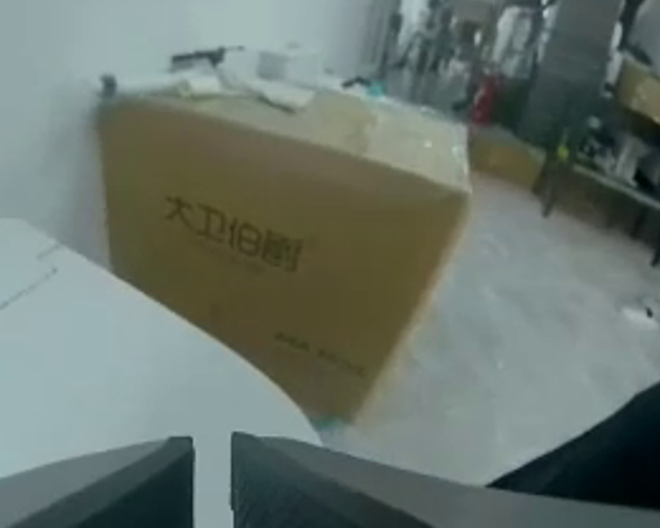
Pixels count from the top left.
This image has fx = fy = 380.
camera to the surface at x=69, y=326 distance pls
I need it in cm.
41.3

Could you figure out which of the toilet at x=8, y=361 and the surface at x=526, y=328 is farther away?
surface at x=526, y=328

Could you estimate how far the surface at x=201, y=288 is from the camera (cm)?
90.4

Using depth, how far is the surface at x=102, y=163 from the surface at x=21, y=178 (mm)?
234

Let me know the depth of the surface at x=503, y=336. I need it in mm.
1465

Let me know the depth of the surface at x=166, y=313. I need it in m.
0.492

